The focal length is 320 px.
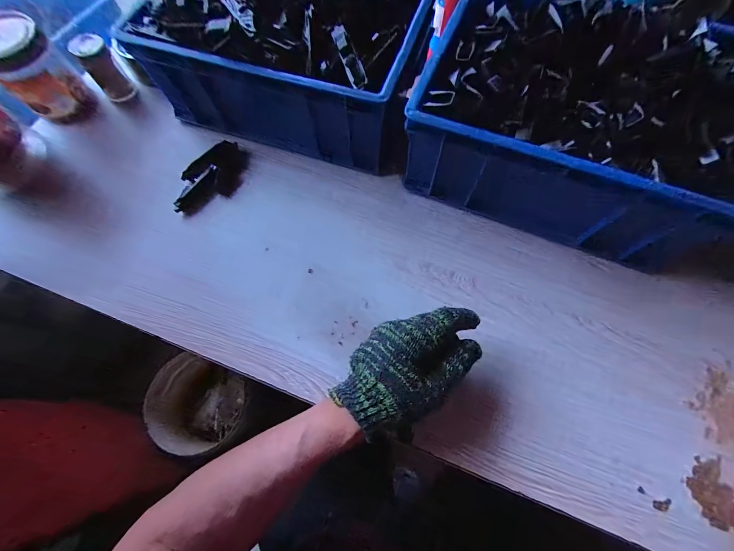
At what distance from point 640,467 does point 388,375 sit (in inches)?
10.82

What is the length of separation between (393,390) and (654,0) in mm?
1412

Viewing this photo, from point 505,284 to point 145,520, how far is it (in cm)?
43.4

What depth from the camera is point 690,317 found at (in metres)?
0.373

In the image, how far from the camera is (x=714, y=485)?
31.1 cm

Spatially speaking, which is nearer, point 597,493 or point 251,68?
point 597,493

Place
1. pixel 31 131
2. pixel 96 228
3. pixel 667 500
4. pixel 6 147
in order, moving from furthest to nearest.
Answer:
pixel 96 228 → pixel 31 131 → pixel 6 147 → pixel 667 500

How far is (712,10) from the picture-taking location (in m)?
1.248

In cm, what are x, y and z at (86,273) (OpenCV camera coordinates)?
(-58.3, -0.3, 66.4)

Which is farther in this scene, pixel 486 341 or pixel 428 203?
pixel 428 203

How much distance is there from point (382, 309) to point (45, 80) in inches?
23.13

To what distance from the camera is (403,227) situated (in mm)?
416

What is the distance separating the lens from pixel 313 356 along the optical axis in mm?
367

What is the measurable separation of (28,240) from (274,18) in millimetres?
453

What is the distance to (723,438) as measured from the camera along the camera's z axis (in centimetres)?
32.6

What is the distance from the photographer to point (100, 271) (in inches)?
27.08

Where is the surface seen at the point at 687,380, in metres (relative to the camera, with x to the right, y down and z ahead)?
(0.351, 0.115, 0.350)

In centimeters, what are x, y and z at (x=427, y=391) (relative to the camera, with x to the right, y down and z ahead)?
(5.3, 10.2, 28.0)

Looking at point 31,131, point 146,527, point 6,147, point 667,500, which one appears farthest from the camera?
point 31,131

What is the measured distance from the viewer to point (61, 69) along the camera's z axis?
474 mm

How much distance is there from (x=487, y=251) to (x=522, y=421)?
0.196 meters

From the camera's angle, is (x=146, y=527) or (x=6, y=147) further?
(x=6, y=147)

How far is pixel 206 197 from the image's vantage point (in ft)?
1.429
